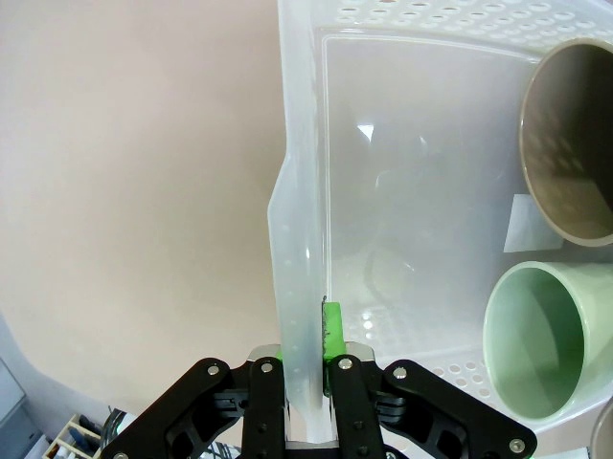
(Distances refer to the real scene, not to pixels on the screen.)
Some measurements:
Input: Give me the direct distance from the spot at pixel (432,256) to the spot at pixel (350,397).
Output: 0.149 metres
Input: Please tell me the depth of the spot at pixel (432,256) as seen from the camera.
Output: 0.219 metres
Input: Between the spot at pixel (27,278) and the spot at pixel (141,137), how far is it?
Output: 0.288 metres
